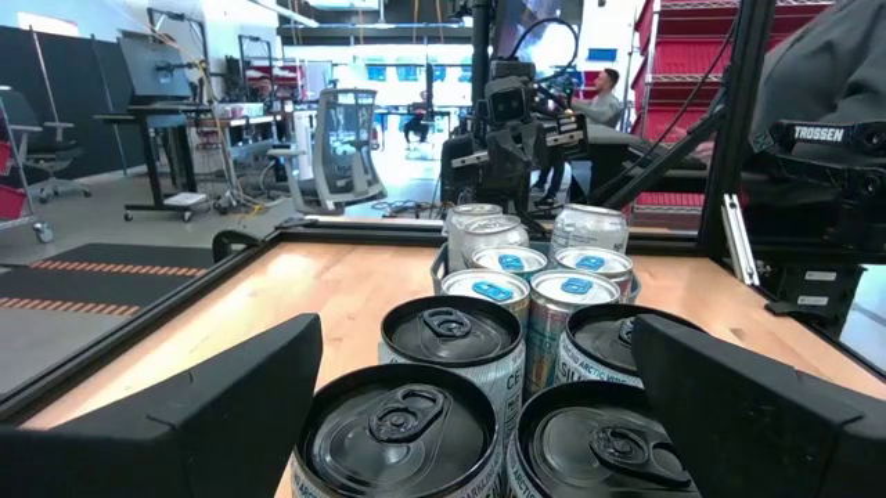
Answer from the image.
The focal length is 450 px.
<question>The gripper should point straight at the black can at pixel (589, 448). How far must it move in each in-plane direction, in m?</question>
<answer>Right 0.030 meters and down 0.040 meters</answer>
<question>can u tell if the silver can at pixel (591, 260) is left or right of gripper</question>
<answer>Right</answer>
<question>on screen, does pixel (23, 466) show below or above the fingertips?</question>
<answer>Below</answer>
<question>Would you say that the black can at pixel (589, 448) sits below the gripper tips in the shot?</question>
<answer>Yes</answer>
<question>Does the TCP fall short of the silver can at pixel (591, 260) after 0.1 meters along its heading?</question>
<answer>Yes</answer>
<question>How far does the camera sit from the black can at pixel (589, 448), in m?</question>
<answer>About 0.126 meters</answer>
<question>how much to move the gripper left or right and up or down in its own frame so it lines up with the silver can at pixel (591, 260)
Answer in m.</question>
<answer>Right 0.090 meters and down 0.056 meters</answer>
